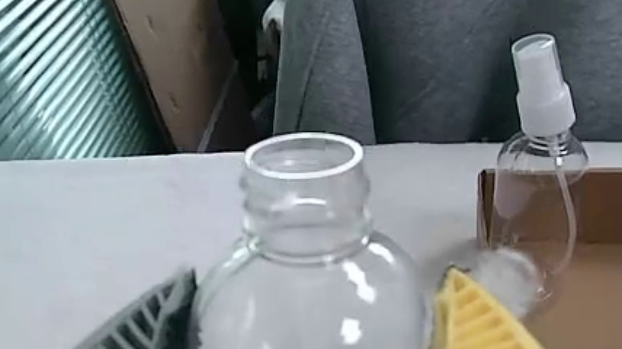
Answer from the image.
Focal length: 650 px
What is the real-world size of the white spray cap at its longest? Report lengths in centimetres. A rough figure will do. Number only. 5
